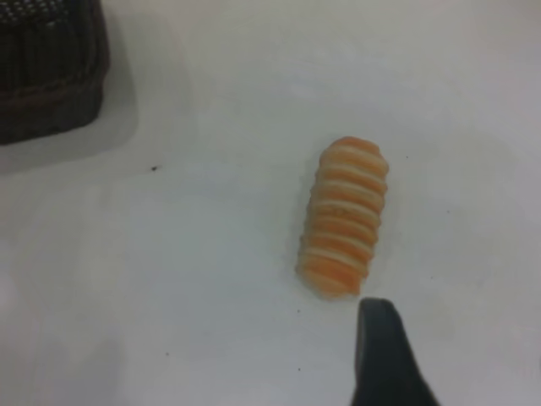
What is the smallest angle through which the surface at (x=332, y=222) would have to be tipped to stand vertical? 79 deg
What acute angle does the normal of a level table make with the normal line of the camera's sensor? 26 deg
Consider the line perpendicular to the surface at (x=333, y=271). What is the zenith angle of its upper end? 15 deg
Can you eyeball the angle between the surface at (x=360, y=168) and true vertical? 79 deg
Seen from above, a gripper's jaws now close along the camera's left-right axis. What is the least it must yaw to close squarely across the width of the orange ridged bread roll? 10 deg
